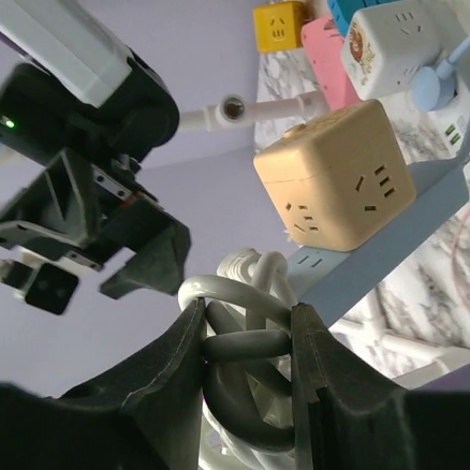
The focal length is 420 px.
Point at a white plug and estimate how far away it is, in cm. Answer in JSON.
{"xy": [392, 40], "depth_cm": 34.1}
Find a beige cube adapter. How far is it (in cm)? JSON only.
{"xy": [337, 179], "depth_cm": 19.2}
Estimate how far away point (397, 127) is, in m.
0.487
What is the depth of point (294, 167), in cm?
19.6
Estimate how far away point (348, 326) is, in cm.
72.1
